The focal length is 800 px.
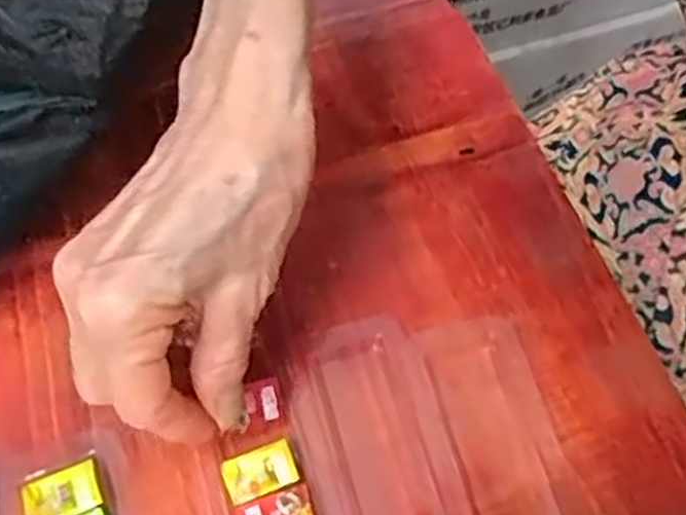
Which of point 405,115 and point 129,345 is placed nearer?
point 129,345

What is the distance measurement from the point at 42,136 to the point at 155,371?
0.118 meters

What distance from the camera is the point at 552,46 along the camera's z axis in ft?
3.025

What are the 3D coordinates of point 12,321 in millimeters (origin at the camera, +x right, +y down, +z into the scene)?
(-133, 25, 334)

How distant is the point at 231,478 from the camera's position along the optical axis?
0.969 feet

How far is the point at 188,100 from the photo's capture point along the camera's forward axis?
266 millimetres

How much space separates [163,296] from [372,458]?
112 mm

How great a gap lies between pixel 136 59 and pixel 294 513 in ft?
0.625

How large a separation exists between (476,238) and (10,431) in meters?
0.200

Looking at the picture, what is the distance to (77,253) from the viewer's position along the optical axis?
0.251 m

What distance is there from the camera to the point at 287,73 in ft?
0.834

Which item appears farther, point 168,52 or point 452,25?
point 452,25

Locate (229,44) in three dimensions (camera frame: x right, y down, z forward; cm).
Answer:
(-3.7, -7.0, 26.0)

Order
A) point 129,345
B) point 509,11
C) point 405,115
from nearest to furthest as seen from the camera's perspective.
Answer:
point 129,345 → point 405,115 → point 509,11

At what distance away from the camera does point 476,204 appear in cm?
35.9

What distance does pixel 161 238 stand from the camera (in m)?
0.242

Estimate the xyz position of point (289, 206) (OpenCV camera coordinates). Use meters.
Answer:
(-0.017, -0.016, 0.254)

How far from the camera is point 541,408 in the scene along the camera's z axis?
31.2 centimetres

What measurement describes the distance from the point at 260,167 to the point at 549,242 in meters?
0.154

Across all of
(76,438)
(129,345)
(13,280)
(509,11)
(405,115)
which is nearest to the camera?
(129,345)

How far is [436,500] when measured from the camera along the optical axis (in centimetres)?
29.8

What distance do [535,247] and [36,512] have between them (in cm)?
21.9

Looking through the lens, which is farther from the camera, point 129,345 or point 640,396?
point 640,396
